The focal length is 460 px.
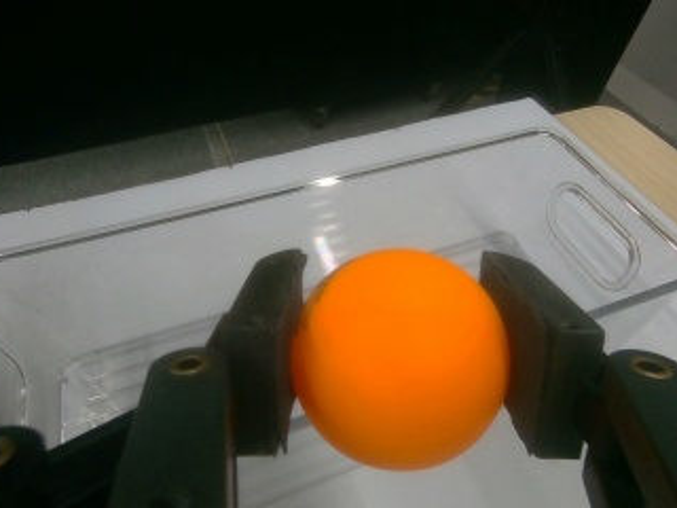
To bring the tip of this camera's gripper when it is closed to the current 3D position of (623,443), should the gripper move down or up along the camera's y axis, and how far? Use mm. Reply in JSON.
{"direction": "down", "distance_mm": 18}

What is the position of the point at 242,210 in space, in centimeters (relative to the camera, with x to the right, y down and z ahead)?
(-4.0, -1.8, 19.2)

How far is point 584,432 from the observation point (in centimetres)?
6.9

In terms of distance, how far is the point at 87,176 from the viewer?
123.3 centimetres

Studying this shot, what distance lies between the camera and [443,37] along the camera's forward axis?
1184 millimetres

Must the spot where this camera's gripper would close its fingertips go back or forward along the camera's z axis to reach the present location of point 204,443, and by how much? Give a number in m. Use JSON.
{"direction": "back", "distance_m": 0.060}

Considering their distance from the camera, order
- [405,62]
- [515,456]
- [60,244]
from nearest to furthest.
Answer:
[60,244], [515,456], [405,62]

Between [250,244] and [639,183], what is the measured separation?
300 mm

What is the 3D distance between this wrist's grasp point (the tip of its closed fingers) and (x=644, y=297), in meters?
0.11

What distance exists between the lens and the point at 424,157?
8.16 inches

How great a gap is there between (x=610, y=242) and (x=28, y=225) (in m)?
0.32

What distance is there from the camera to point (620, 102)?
1.64 metres

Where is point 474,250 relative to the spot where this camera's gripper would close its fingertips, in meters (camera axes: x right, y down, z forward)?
(0.068, -0.008, 0.152)

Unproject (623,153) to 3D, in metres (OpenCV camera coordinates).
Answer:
(0.228, -0.080, 0.361)

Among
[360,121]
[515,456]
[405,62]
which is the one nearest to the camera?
[515,456]

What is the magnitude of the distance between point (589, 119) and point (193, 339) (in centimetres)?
36.7

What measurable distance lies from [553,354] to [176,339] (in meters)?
0.20

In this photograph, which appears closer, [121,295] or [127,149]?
[121,295]

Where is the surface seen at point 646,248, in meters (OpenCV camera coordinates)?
(0.130, -0.002, 0.190)

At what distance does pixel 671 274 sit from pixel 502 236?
101mm

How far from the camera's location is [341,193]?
204mm

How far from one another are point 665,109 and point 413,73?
3.357 feet

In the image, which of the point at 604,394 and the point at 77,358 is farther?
the point at 77,358

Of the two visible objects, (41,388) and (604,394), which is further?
(41,388)

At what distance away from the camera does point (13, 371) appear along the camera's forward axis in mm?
176

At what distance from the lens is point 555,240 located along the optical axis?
243 millimetres

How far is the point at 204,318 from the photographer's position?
0.23 metres
